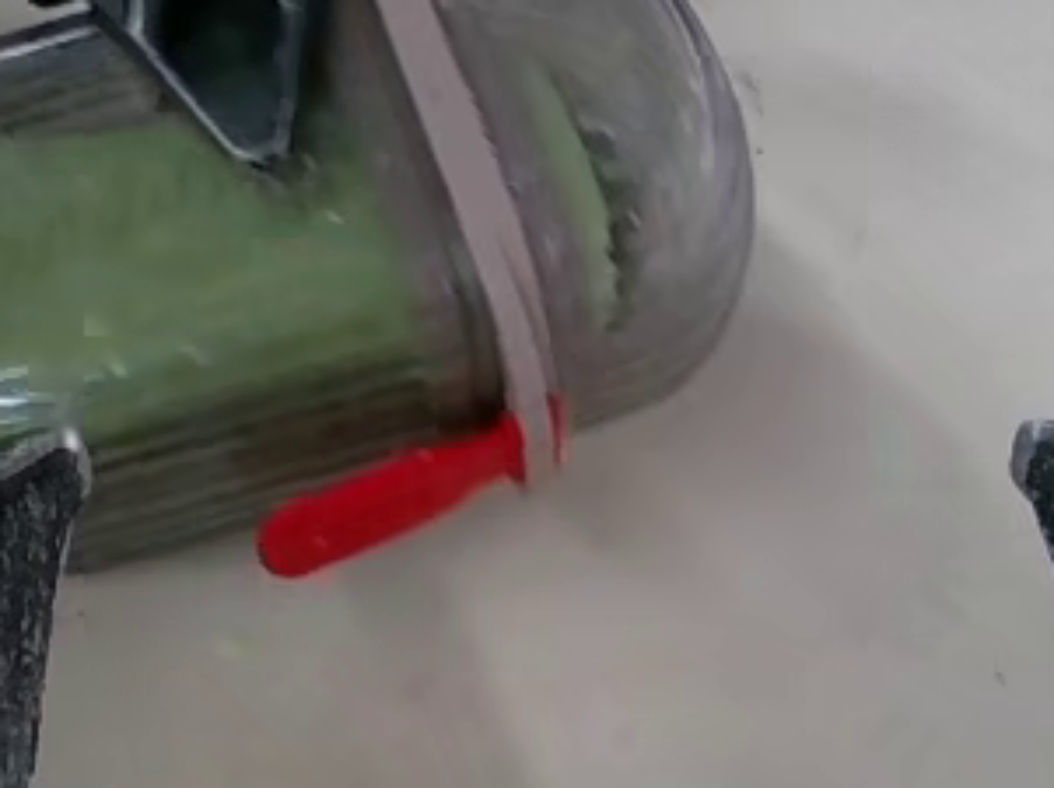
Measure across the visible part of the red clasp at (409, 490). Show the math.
True span ~ 3.3 cm
Edge pixels: (262, 554), (523, 442)
Span in pixels = sqrt((523 - 262)**2 + (554 - 442)**2) = 284 px
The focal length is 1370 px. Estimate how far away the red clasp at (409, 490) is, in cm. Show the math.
Distance = focal length * true span / span in pixels = 1370 * 3.3 / 284 = 15.9 cm
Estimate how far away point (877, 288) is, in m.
0.23
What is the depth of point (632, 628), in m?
0.17
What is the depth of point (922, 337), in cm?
22.6
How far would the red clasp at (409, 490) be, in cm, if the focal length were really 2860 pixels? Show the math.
Distance = focal length * true span / span in pixels = 2860 * 3.3 / 284 = 33.2 cm
